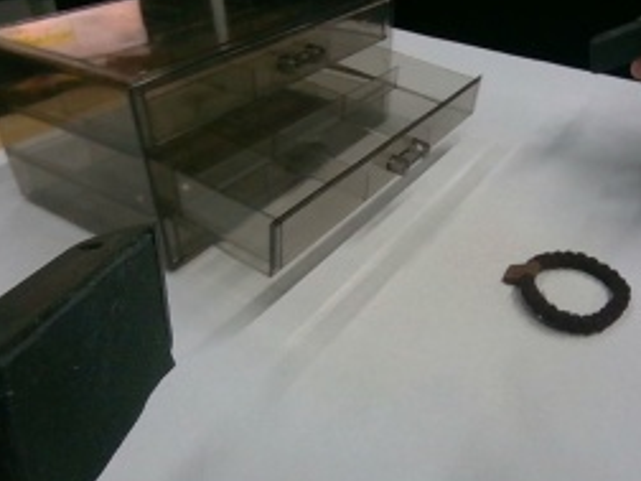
Prompt: Camera-to-table at (639, 146) range?
[A] 60.6cm
[B] 41.2cm
Response: B

Prompt: Pixel (438, 95) is how far from the camera?
[A] 70.5cm
[B] 40.0cm
[C] 218.8cm
[D] 124.2cm
Response: B

Prompt: Distance from camera to pixel (90, 197) minus distance to pixel (357, 413): what is it?
[A] 5.4cm
[B] 13.5cm
[C] 8.5cm
Response: C

Prompt: depth from camera for pixel (82, 306)
[A] 7.4cm
[B] 12.8cm
Response: A

Prompt: checking depth order, pixel (82, 293) or pixel (420, 207) nearer the camera?
[A] pixel (420, 207)
[B] pixel (82, 293)
Response: B

Prompt: Is pixel (596, 92) more distant from the camera than 30cm?
[A] No
[B] Yes
Response: B

